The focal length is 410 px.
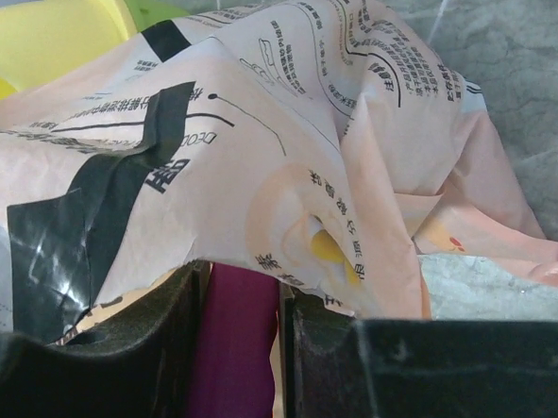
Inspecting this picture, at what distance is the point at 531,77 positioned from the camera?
0.586 ft

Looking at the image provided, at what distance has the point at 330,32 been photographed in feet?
0.502

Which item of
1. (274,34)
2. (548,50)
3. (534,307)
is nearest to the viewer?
(274,34)

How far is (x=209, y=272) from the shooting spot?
127mm

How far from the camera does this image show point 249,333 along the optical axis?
105 mm

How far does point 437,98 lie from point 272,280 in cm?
9.3

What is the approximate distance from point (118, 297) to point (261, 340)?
0.037 m

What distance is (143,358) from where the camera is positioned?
6.0cm

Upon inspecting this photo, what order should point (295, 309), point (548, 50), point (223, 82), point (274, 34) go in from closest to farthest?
1. point (295, 309)
2. point (223, 82)
3. point (274, 34)
4. point (548, 50)

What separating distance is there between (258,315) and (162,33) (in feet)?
0.387

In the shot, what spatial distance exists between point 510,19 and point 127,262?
184mm

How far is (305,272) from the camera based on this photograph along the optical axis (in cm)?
10.5

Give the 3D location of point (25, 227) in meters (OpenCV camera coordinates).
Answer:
(-0.071, 0.005, 0.111)

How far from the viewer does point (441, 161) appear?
0.152 meters

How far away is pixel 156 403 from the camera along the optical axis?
0.213ft

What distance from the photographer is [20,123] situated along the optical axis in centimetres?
14.4

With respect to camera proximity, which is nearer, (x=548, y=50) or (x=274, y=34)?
(x=274, y=34)

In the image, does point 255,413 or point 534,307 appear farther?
point 534,307

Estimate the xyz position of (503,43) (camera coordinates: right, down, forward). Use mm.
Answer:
(98, -72, 183)

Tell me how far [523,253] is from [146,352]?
6.41 inches

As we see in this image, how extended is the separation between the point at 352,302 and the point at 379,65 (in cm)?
8.8

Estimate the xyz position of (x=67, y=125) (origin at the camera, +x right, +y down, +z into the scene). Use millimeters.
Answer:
(-72, -28, 135)

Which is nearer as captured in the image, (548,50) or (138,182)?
(138,182)
